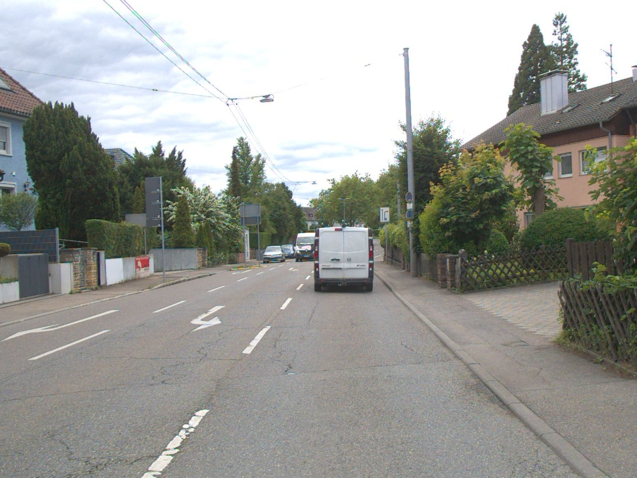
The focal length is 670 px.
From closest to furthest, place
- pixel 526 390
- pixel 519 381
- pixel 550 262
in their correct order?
pixel 526 390 → pixel 519 381 → pixel 550 262

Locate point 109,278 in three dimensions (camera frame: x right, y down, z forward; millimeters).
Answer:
(-7893, 1427, 25637)

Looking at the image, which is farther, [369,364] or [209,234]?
[209,234]

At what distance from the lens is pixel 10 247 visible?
19390mm

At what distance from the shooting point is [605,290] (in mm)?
7791

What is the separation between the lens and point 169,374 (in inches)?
311

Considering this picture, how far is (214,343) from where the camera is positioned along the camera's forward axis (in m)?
10.4

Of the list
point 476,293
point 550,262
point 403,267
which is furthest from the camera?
point 403,267

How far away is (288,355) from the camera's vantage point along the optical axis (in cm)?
911

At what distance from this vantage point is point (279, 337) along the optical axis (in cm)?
1077

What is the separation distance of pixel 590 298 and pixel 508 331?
2494mm

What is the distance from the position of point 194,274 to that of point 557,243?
63.6 feet

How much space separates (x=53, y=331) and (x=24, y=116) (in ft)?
74.8

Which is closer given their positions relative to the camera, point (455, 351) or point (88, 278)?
point (455, 351)

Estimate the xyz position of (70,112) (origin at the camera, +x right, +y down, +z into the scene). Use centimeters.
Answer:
(-1081, -524, 2971)

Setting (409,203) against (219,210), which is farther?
(219,210)

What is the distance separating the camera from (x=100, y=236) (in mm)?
25783

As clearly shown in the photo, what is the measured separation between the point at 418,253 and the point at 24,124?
20491mm

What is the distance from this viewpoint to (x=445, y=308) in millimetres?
14643

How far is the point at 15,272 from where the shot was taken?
19.8 metres

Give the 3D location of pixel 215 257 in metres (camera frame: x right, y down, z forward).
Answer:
(-7.17, 1.25, 47.03)

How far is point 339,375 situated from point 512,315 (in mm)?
6163

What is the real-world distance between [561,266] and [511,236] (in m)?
14.8
